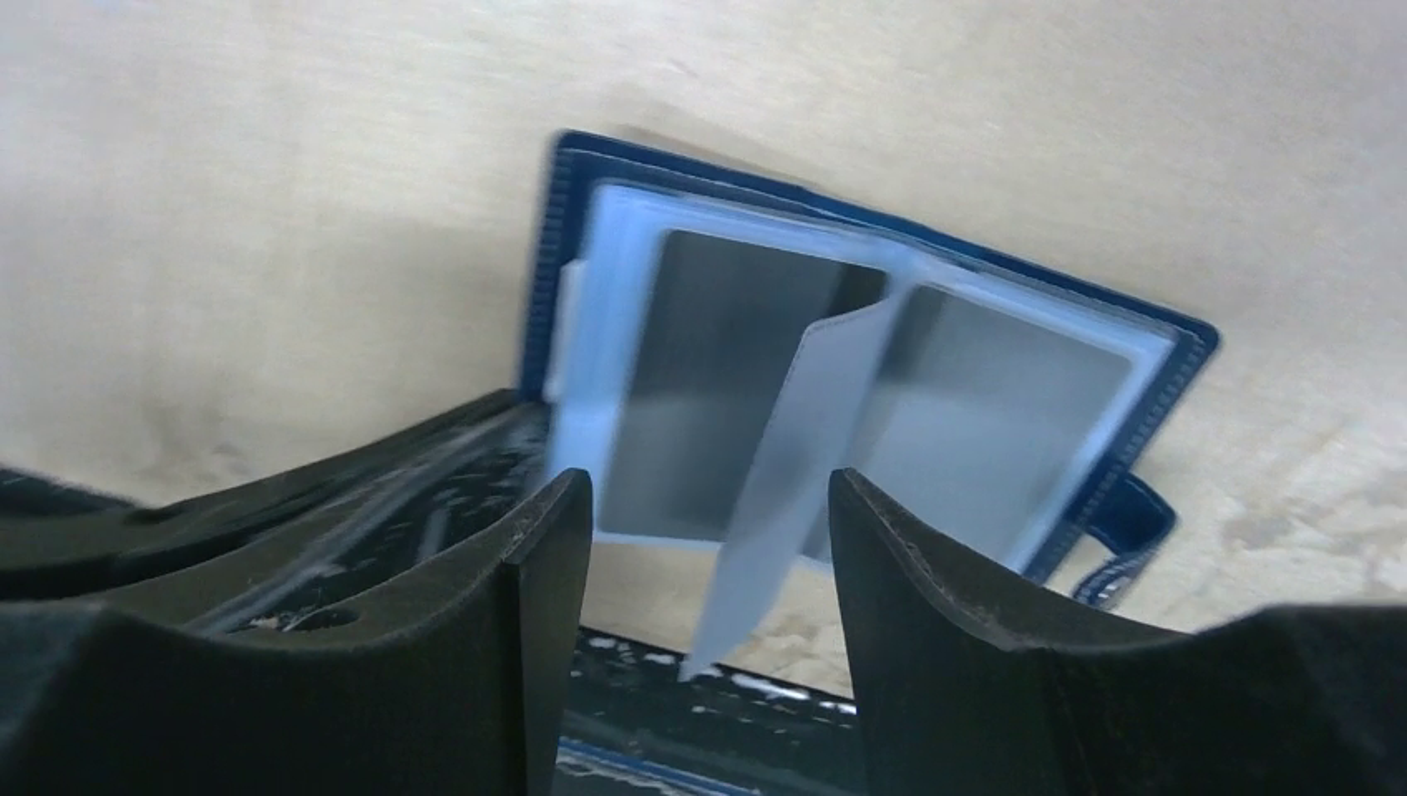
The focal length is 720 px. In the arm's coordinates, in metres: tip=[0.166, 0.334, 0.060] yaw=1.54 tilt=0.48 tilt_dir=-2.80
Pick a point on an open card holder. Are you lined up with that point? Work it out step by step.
Open card holder: pixel (714, 349)
Going straight down, the gripper lands at: (733, 420)
Gap right in the image ≈ -0.005 m
Gap up in the image ≈ 0.020 m
Image right, in the arm's axes = (cos(yaw), sin(yaw)) = (cos(1.54), sin(1.54)) = (0.031, 1.000)
Image up, in the arm's axes = (-sin(yaw), cos(yaw)) = (-1.000, 0.031)
Move = gap right × image right + gap up × image up = -0.005 × (0.031, 1.000) + 0.020 × (-1.000, 0.031) = (-0.020, -0.004) m
New position = tip + move = (0.166, 0.334) + (-0.020, -0.004) = (0.146, 0.330) m
Length of the move = √((-0.020)² + (-0.004)²) = 0.02040 m
Lined up (within 0.02 m)? 0.02040 ≥ 0.02, so no
